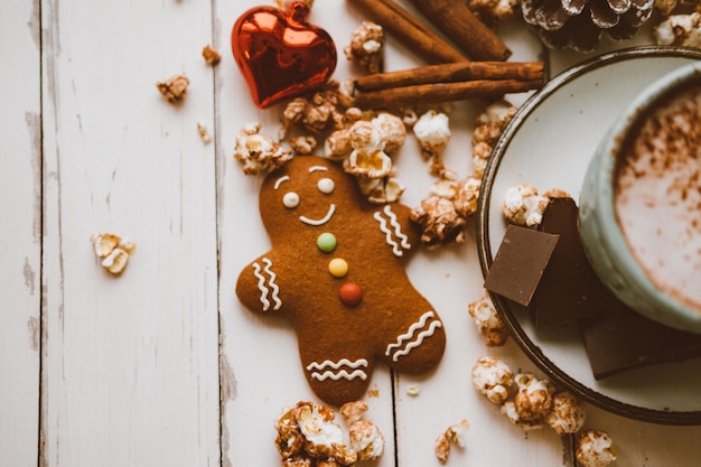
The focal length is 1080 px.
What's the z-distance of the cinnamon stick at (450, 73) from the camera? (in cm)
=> 46.1 cm
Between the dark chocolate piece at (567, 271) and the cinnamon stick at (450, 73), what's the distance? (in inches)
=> 4.0 in
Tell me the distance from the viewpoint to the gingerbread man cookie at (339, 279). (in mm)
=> 458 mm
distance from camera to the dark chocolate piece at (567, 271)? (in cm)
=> 42.0 cm
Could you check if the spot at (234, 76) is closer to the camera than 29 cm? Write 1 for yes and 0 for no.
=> 0
